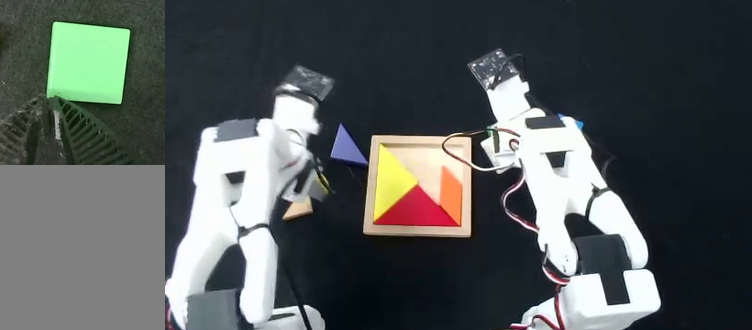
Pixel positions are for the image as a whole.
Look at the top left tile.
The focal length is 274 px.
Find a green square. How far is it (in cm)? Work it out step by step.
Position in the image: (90, 63)
Opposite edges: (49, 59), (125, 67)
Size in pixels = sqrt((125 - 49)**2 + (67 - 59)**2) = 76 px
Real size ~ 3.6 cm
Depth = focal length * real size / size in pixels = 274 * 3.6 / 76 = 13.0 cm
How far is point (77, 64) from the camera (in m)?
0.128
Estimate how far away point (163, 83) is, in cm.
14.1
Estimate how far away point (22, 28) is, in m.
0.130
